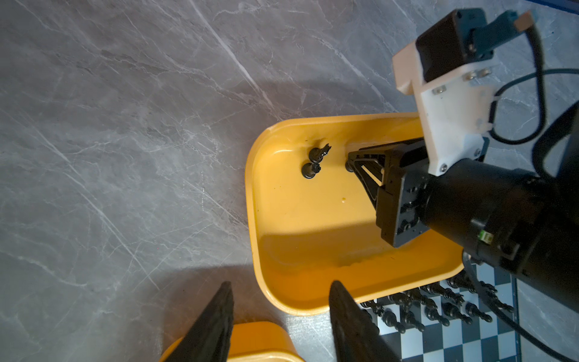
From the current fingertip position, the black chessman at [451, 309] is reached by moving 221 millimetres right, 175 millimetres down and 100 millimetres forward.
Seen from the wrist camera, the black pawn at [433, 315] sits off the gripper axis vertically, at 171 millimetres down.
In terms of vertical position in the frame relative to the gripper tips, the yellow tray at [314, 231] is further up.
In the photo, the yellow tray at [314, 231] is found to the right of the gripper.
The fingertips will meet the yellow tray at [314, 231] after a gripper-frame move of 40 millimetres right, 79 millimetres down and 131 millimetres forward.
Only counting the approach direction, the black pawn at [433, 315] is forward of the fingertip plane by 90 millimetres.
